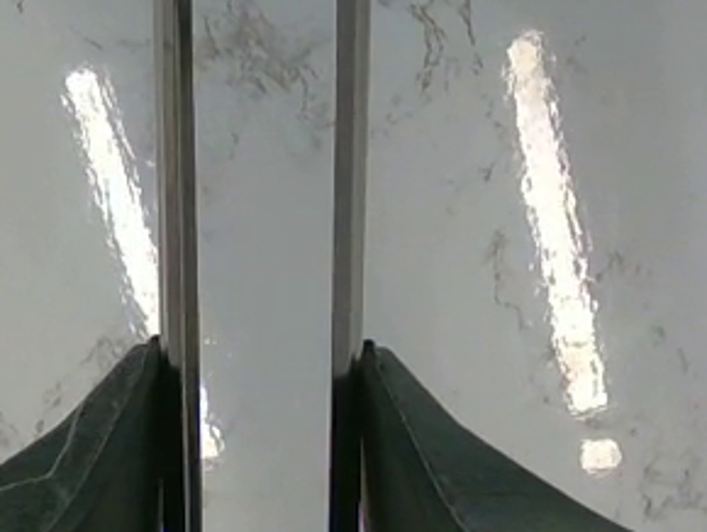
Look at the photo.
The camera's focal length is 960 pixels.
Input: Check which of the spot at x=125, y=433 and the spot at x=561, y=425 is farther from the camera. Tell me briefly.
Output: The spot at x=561, y=425 is further away.
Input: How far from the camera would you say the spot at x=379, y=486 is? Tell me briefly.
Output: Depth: 11.8 centimetres.
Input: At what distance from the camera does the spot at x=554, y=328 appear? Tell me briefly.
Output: Maybe 26.9 centimetres.
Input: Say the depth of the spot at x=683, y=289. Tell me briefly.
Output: I'd estimate 26.1 centimetres.
